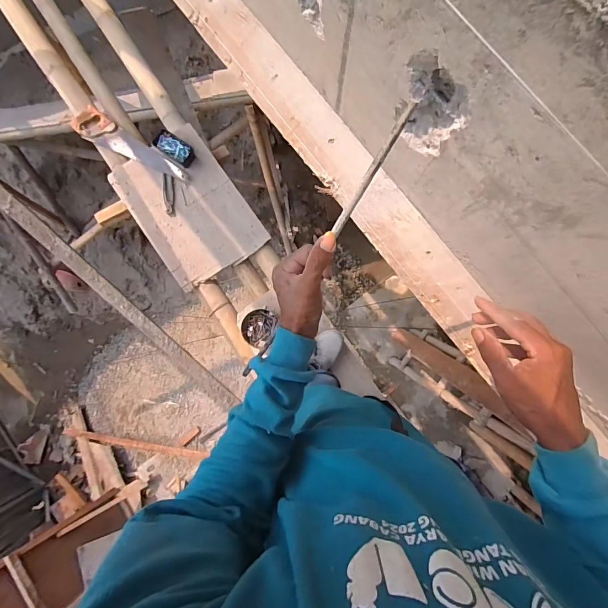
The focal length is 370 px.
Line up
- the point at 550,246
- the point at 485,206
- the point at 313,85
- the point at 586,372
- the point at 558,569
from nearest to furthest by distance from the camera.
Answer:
the point at 558,569 → the point at 550,246 → the point at 485,206 → the point at 586,372 → the point at 313,85

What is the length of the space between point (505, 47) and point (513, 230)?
211 mm

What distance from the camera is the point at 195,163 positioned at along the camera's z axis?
4.418 feet

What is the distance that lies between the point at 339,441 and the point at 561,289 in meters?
0.325

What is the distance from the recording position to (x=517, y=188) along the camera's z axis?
1.263 ft

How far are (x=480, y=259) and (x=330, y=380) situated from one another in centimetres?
38.9

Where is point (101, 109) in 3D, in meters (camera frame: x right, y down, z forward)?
(-0.779, -0.759, 1.413)

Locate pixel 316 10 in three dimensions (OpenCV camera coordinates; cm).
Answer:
(1.8, -41.0, 48.2)

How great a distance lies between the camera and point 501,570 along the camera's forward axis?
0.842 feet

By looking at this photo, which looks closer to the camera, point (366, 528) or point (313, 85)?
point (366, 528)

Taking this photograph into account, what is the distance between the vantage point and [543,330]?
1.181ft

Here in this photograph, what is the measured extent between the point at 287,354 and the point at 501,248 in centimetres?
31.9

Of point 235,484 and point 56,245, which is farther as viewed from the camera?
point 56,245

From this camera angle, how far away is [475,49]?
12.48 inches

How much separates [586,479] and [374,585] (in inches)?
9.18

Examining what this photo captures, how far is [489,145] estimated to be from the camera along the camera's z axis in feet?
1.231

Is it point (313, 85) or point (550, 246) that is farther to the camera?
point (313, 85)

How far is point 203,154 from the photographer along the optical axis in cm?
133.0

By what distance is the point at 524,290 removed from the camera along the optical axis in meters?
0.496

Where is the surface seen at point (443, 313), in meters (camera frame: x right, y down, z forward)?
(0.243, 0.013, 0.631)

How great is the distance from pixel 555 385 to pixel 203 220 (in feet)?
4.094

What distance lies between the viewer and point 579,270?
0.386 m

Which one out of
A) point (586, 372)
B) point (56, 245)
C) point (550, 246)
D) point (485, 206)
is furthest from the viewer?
point (56, 245)
